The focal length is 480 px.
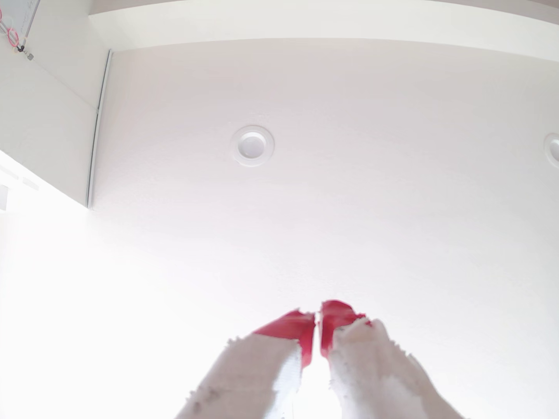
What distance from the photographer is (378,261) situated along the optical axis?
74.1cm

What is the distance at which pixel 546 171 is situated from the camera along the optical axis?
29.86 inches

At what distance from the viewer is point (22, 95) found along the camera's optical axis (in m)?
0.559

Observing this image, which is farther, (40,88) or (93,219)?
(93,219)

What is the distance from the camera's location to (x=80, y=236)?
2.579 ft

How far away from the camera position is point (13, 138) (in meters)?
0.540

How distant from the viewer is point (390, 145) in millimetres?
785

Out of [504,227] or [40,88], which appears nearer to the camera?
[40,88]

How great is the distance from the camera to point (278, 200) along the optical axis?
774 millimetres

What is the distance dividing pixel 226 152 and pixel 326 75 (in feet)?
0.738

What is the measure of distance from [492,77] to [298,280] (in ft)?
1.756

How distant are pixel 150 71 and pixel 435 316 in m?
0.675

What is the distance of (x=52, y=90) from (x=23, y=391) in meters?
0.558

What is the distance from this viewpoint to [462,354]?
2.281 ft

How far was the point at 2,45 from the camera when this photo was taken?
19.45 inches

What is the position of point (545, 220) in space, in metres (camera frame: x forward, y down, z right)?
(0.737, 0.018, 0.479)

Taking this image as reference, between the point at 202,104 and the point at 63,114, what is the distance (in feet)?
0.844

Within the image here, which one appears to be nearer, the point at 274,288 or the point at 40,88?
the point at 40,88

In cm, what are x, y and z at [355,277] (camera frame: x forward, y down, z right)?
(73.7, 10.6, 11.8)

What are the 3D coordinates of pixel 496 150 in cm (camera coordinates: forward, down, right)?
(77.3, -10.8, 38.8)

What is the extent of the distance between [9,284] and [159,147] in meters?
0.402
